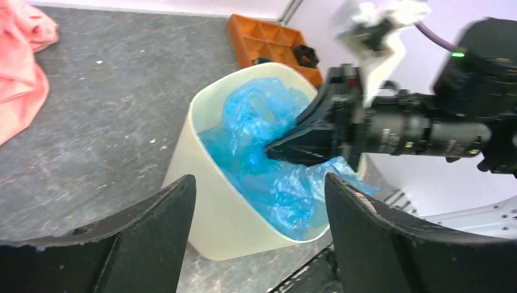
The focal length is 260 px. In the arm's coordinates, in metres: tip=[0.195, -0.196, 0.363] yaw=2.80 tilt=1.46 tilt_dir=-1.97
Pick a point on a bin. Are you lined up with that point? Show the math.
Bin: pixel (214, 208)
Spot straight below the gripper: (157, 266)
Offset right in the image ≈ 0.022 m
Offset up in the image ≈ 0.036 m
Image right, in the arm's axes = (cos(yaw), sin(yaw)) = (cos(2.80), sin(2.80)) = (-0.942, 0.335)
Image up, in the arm's axes = (-sin(yaw), cos(yaw)) = (-0.335, -0.942)
Move = offset right × image right + offset up × image up = 0.022 × (-0.942, 0.335) + 0.036 × (-0.335, -0.942) = (-0.033, -0.027) m
Goal = tip + move = (0.195, -0.196) + (-0.033, -0.027) = (0.162, -0.223) m
Length of the move = √((-0.033)² + (-0.027)²) = 0.043 m
Lined up (within 0.02 m)? 0.043 ≥ 0.02, so no
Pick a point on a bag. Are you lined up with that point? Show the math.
Bag: pixel (262, 122)
Spot straight below the gripper: (157, 266)
Offset right in the image ≈ 0.041 m
Offset up in the image ≈ 0.104 m
Image right, in the arm's axes = (cos(yaw), sin(yaw)) = (cos(2.80), sin(2.80)) = (-0.942, 0.335)
Image up, in the arm's axes = (-sin(yaw), cos(yaw)) = (-0.335, -0.942)
Move = offset right × image right + offset up × image up = 0.041 × (-0.942, 0.335) + 0.104 × (-0.335, -0.942) = (-0.073, -0.084) m
Goal = tip + move = (0.195, -0.196) + (-0.073, -0.084) = (0.122, -0.280) m
Length of the move = √((-0.073)² + (-0.084)²) = 0.111 m
Lined up (within 0.02 m)? 0.111 ≥ 0.02, so no
